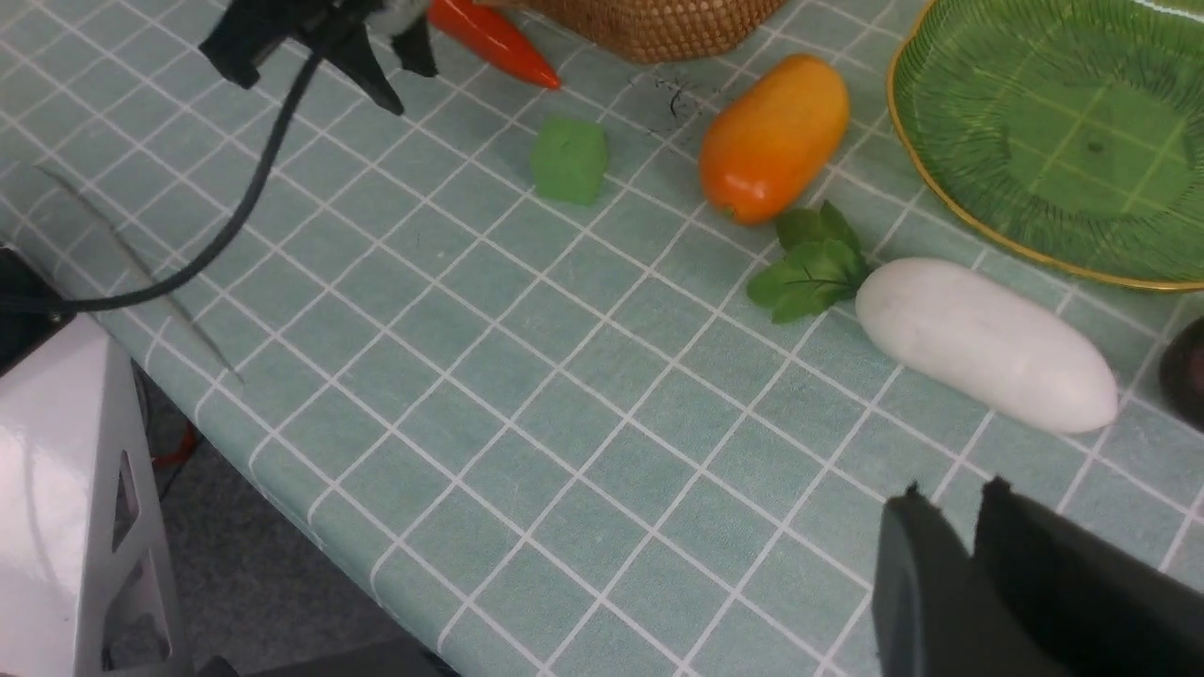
The span of the white radish at [951, 322] from edge to edge is two inches.
The estimated distance from the woven brown wicker basket at [654, 31] to the white radish at [951, 322] is eleven inches.
The camera sees the white radish at [951, 322] at a depth of sixteen inches.
In camera coordinates, the woven brown wicker basket at [654, 31] has a depth of twenty-one inches.
